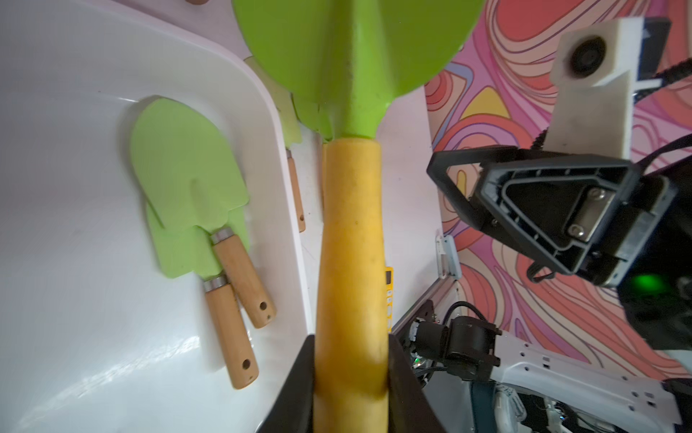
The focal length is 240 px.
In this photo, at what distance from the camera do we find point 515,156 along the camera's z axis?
0.189m

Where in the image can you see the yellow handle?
[352,243]

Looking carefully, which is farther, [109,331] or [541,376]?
[541,376]

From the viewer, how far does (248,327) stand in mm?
234

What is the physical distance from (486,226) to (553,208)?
54 mm

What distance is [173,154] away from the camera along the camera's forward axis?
192 mm

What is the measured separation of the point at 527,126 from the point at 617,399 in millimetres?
487

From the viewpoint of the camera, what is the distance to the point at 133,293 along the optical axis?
0.173 meters

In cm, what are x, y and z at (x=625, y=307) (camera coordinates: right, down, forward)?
(24.4, 7.7, 21.0)

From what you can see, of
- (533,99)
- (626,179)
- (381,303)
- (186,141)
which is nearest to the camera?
(381,303)

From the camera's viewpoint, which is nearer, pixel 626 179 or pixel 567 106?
pixel 626 179

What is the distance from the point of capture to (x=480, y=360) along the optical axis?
1.244 ft

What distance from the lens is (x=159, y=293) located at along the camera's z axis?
7.25 inches

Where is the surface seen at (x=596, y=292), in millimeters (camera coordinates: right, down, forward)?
(541, 160, 521)

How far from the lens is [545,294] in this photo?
0.581 m

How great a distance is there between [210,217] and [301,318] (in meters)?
0.114

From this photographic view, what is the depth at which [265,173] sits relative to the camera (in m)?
0.216

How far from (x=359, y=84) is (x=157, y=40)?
15.5 centimetres
